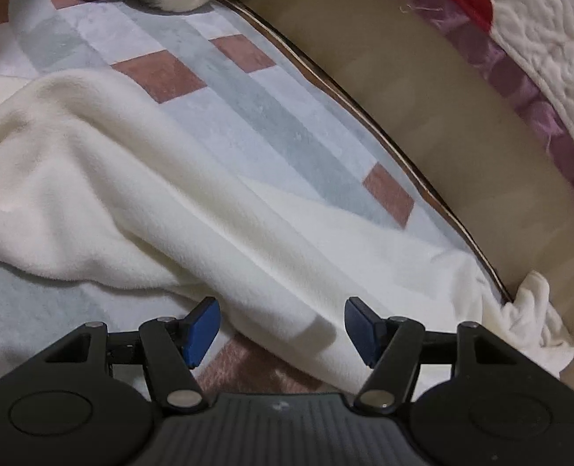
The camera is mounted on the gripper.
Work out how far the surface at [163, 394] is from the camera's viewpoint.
2.4 inches
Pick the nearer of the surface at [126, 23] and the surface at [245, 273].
the surface at [245, 273]
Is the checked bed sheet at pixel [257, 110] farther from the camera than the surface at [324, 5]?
no
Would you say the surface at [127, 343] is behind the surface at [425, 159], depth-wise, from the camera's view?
no
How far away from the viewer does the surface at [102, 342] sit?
3.2 inches
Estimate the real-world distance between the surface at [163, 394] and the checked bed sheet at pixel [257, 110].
11.4 inches
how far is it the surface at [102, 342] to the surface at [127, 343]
0.4 inches
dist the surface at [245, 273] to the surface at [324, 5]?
15.9 inches
